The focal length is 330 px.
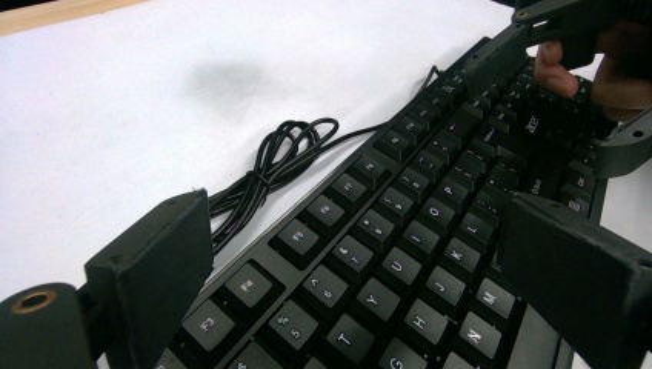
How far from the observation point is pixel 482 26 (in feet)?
1.202

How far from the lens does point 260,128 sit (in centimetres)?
22.0

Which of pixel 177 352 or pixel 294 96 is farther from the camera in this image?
pixel 294 96

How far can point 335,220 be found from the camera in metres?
0.151

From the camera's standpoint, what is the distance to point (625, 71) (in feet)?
0.625

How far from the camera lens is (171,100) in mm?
228

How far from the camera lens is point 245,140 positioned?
21.0cm

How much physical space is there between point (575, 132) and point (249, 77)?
240 millimetres

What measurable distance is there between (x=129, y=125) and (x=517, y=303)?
9.11 inches

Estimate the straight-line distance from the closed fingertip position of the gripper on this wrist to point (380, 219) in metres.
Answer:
0.046

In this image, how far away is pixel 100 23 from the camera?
28.4cm

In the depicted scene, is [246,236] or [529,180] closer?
[246,236]

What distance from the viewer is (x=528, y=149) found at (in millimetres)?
209

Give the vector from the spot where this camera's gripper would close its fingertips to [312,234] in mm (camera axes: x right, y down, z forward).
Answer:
(-15, 14, 31)

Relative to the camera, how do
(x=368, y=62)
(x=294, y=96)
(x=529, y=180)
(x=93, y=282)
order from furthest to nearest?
(x=368, y=62)
(x=294, y=96)
(x=529, y=180)
(x=93, y=282)

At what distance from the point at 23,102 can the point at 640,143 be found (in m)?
0.321

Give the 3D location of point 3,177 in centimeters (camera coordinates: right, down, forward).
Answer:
(-16.5, -0.4, 16.9)

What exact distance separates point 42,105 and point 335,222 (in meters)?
0.204

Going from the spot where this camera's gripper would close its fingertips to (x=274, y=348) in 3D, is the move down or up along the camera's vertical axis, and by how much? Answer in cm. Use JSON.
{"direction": "down", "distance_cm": 5.0}

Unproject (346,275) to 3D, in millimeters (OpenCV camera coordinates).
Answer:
(8, 37, 136)

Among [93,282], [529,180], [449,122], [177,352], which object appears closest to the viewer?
[93,282]

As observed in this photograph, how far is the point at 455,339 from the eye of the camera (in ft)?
0.413

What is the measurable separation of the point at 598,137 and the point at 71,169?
33.3 centimetres

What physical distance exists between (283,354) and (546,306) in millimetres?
82

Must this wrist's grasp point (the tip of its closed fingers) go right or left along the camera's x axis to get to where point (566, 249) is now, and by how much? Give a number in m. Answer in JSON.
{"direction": "right", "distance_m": 0.040}

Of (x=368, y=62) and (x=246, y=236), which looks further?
(x=368, y=62)

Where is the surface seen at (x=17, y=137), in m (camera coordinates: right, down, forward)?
(-0.175, -0.027, 0.188)
